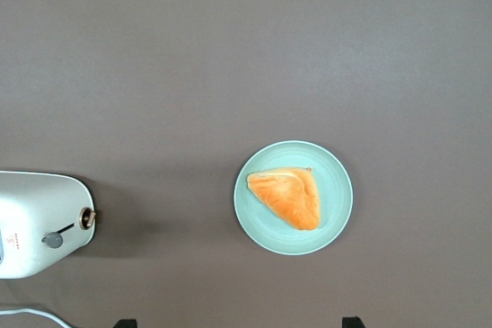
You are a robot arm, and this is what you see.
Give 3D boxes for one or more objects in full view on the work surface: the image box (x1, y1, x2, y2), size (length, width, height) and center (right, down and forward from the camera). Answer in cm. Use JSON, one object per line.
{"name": "light green plate", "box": [233, 140, 353, 255], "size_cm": [19.9, 19.3, 1.9], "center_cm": [8.2, 6.1, 59.4]}

